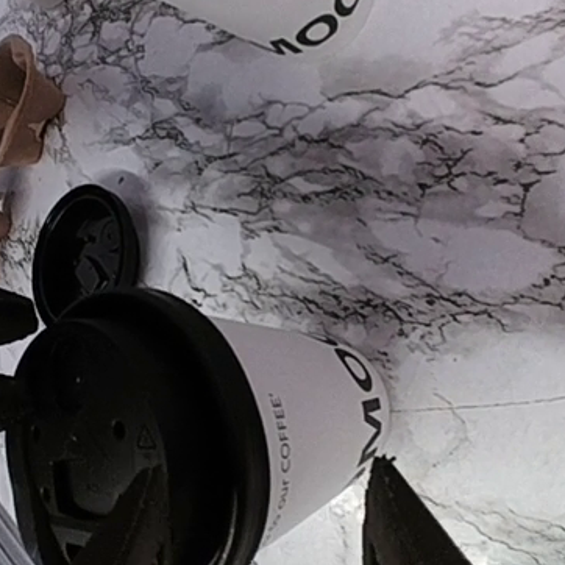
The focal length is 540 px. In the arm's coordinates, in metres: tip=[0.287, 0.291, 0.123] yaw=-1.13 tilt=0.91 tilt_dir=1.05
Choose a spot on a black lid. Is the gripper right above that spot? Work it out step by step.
Black lid: pixel (88, 253)
Going straight down, the gripper lands at: (445, 418)
Error right in the picture: about -0.211 m
Error up in the picture: about 0.086 m
Picture right, in the arm's axes = (cos(yaw), sin(yaw)) = (cos(-1.13), sin(-1.13)) = (0.427, -0.904)
Picture up, in the arm's axes = (-sin(yaw), cos(yaw)) = (0.904, 0.427)
Move = error right * picture right + error up * picture up = -0.211 * (0.427, -0.904) + 0.086 * (0.904, 0.427) = (-0.012, 0.227) m
Goal = tip + move = (0.287, 0.291) + (-0.012, 0.227) = (0.275, 0.518) m
Length of the move = sqrt((-0.012)^2 + 0.227^2) = 0.227 m
Lined up (within 0.02 m)? 0.227 >= 0.02, so no
